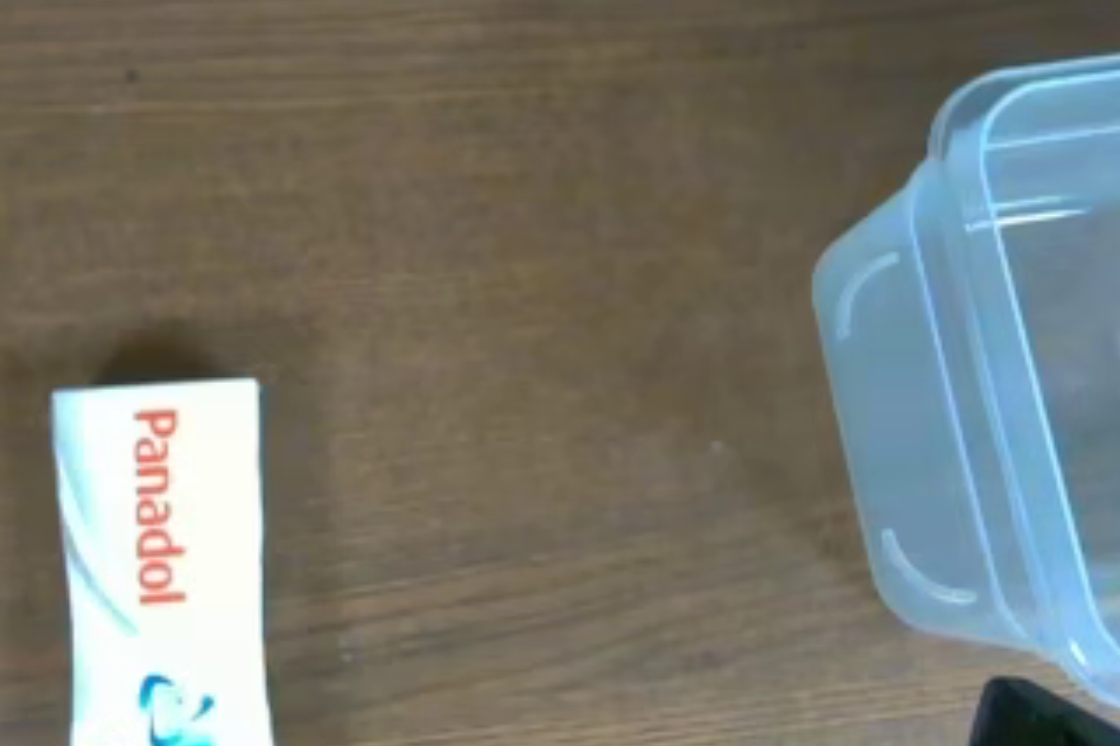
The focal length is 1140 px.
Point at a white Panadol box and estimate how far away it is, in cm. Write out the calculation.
Position in the image: (166, 642)
Endpoints: (73, 648), (265, 641)
Apparent size = √((265 - 73)² + (648 - 641)²) = 192 px
Physical size ≈ 4.5 cm
Distance = focal length · physical size / apparent size = 1140 · 4.5 / 192 = 26.7 cm
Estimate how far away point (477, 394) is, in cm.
31.8
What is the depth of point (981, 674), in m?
0.31
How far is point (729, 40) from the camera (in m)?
0.35
